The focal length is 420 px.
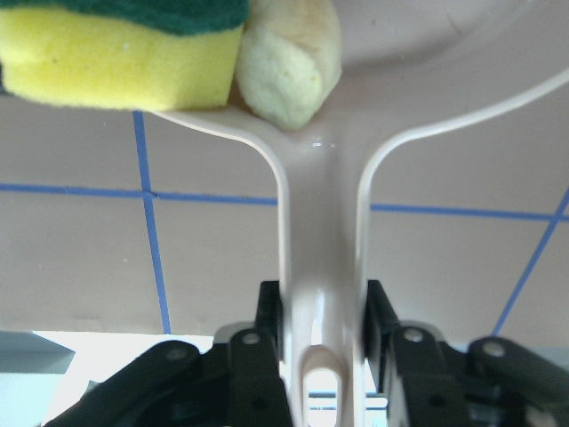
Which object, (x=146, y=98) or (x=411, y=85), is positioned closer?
(x=146, y=98)

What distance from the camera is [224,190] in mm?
460

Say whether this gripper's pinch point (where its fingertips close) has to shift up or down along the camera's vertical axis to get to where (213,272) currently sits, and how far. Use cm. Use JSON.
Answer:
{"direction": "down", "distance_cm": 3.8}

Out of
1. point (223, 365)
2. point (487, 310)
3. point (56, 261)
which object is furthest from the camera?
point (487, 310)

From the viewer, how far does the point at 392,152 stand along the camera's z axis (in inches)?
17.34

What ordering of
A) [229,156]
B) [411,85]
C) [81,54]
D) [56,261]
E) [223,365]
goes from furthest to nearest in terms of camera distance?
[56,261] > [229,156] > [411,85] > [81,54] > [223,365]

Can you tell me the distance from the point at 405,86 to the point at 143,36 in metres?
0.106

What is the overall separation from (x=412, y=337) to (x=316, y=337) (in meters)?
0.048

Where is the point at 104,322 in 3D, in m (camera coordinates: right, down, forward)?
(-0.256, 0.151, 0.568)

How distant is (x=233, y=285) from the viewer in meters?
0.535

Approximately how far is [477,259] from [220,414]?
487 mm

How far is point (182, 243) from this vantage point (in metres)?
0.498

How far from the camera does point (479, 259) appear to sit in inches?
20.51

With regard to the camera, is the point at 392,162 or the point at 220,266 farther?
the point at 220,266

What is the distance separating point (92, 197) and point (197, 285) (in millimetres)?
166

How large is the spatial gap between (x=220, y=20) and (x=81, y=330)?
0.558 metres

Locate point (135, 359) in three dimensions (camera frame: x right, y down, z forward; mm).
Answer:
(-39, 37, 104)

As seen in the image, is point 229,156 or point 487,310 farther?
point 487,310

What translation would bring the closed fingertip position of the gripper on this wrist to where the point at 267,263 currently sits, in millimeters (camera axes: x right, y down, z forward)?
(-42, 26, 358)

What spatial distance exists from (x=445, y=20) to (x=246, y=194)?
0.315 meters

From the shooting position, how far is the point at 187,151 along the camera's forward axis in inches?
17.10

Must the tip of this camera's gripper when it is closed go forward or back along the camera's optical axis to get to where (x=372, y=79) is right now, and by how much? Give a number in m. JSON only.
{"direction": "forward", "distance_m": 0.026}

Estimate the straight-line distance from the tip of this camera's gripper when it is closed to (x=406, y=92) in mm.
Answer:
98

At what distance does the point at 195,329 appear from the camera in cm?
57.8

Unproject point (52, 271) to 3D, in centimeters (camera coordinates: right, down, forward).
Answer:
(-29.9, 7.5, 51.7)

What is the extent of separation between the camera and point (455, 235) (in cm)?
49.9

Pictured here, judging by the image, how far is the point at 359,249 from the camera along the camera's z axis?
0.147 metres
